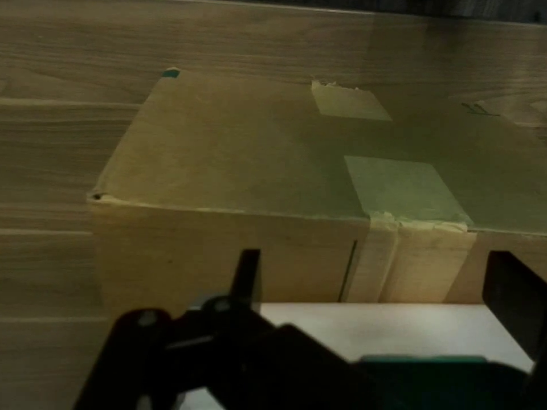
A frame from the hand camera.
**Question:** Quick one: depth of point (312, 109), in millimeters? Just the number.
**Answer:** 388

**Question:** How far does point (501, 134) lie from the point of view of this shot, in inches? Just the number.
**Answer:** 15.6

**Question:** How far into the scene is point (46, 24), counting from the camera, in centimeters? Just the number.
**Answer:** 41.9

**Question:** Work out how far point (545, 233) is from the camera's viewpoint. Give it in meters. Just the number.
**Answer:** 0.252

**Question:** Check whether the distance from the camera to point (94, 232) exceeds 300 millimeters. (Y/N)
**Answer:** N

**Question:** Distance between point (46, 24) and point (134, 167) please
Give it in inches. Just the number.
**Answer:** 10.3

